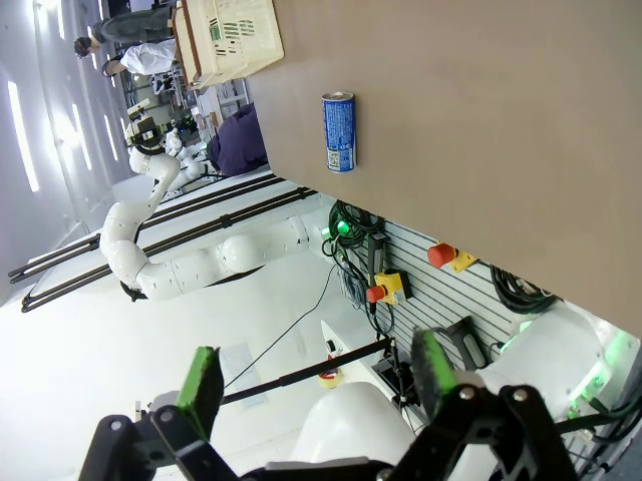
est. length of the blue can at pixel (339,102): 141 millimetres.
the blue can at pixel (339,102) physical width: 49 millimetres.
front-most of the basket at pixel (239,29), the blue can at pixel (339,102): The blue can.
